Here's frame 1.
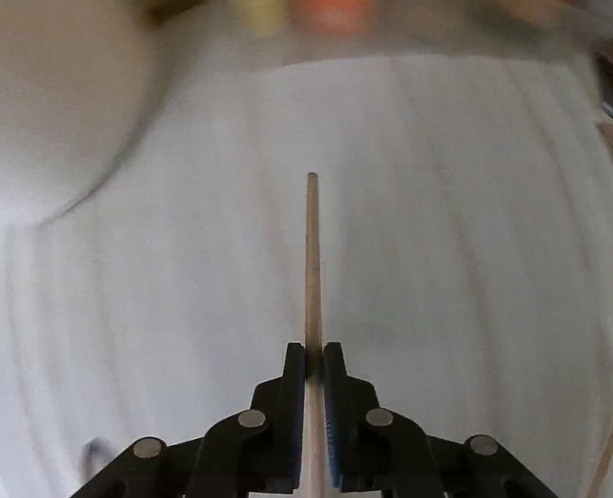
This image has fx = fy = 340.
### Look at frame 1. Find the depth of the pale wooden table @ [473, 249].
About 161mm.

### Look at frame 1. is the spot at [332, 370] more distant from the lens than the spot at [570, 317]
No.

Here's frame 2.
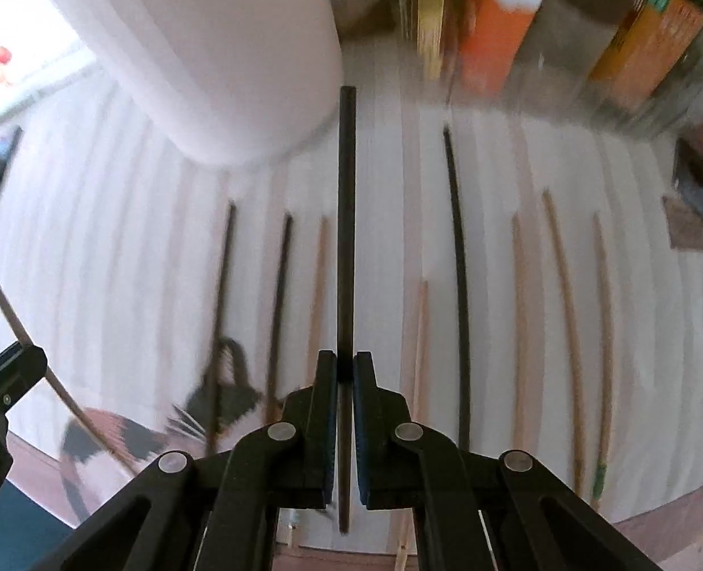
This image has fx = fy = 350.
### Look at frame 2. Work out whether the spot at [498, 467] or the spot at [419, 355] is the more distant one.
The spot at [419, 355].

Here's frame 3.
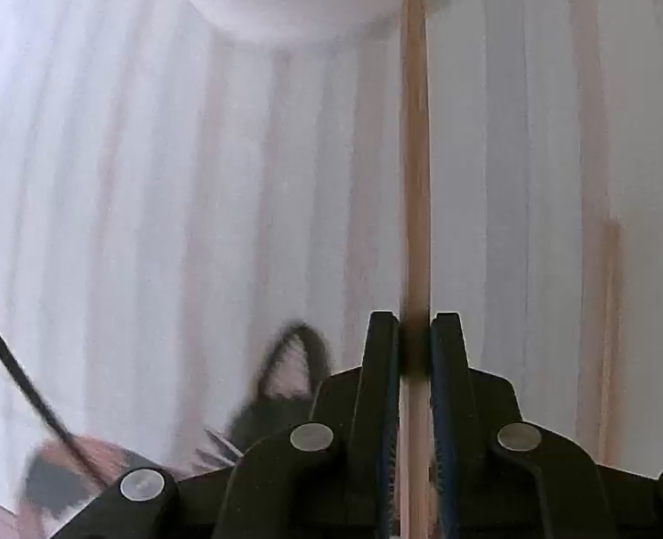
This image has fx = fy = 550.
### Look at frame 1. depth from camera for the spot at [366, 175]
About 172mm.

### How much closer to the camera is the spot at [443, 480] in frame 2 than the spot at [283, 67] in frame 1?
127mm.

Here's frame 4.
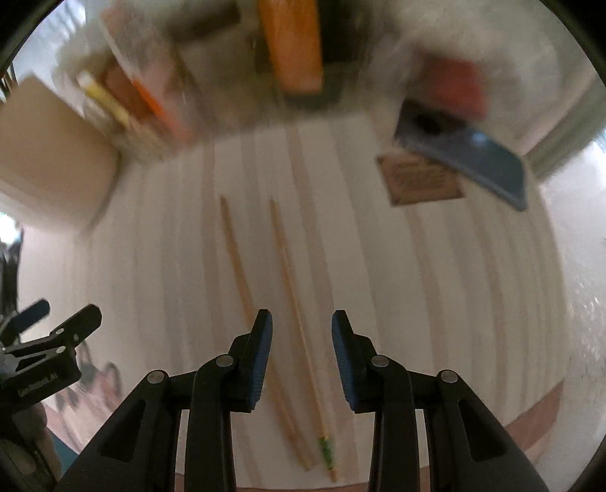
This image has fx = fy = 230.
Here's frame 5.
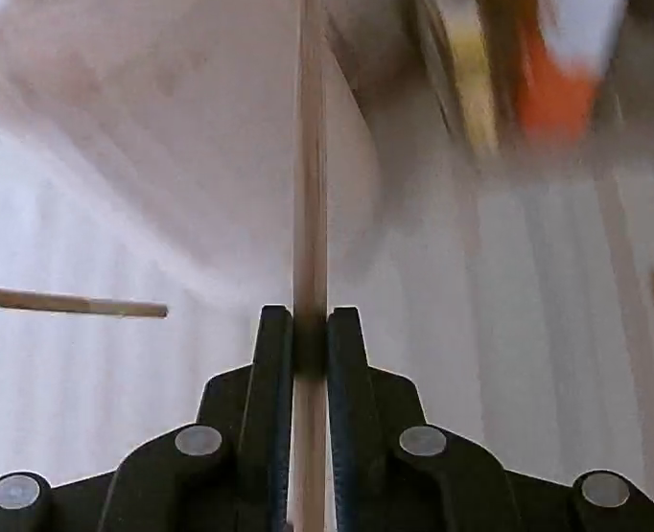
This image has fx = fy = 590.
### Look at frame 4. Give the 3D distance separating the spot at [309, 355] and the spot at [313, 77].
About 229mm.

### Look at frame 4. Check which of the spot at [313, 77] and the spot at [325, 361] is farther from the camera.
The spot at [313, 77].

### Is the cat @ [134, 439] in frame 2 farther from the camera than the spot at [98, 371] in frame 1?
Yes.

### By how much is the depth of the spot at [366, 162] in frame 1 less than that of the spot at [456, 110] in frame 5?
165mm.

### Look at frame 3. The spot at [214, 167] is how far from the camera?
About 250mm.

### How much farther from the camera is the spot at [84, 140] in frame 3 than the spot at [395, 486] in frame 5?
207mm.

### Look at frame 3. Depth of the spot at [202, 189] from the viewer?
About 251mm.

